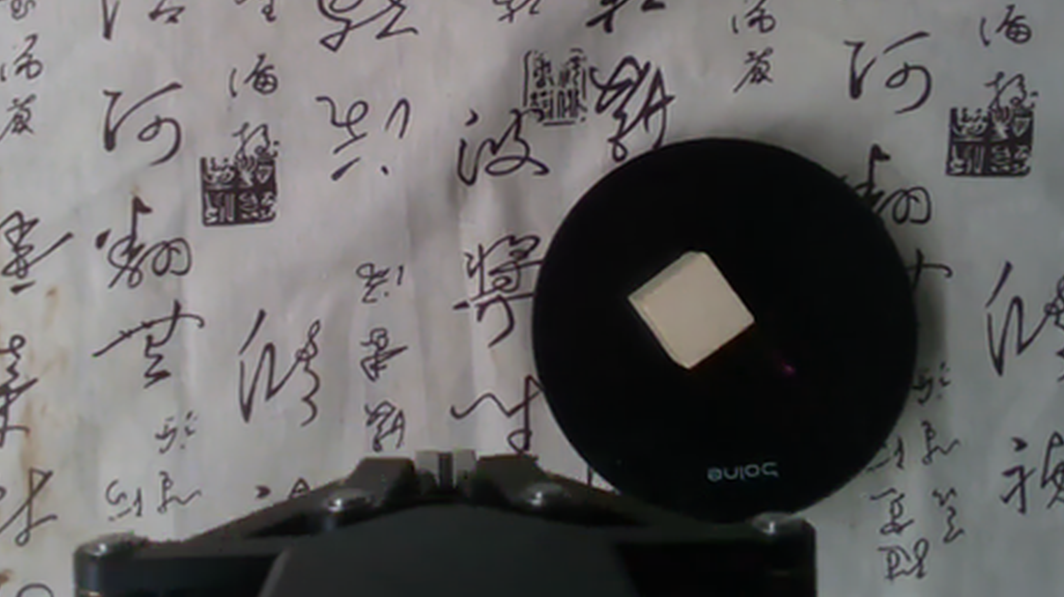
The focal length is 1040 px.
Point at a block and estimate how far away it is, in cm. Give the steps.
Pixel: (695, 315)
Edges: (663, 271), (719, 348)
Size in the image = √((719 − 663)² + (348 − 271)²) = 95 px
Real size ≈ 3.4 cm
Distance from the camera = focal length × real size ÷ size in the image = 1040 × 3.4 ÷ 95 = 37.2 cm
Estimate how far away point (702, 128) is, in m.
0.428
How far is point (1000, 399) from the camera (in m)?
0.422
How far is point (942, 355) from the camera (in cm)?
42.3
